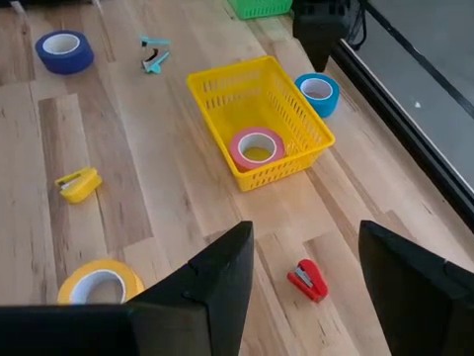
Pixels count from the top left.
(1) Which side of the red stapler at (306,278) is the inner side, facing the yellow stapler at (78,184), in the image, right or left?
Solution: left
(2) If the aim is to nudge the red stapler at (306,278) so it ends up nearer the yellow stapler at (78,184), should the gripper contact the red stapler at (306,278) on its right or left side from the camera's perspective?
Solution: right
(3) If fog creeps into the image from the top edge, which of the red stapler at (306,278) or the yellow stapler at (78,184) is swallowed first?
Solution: the yellow stapler
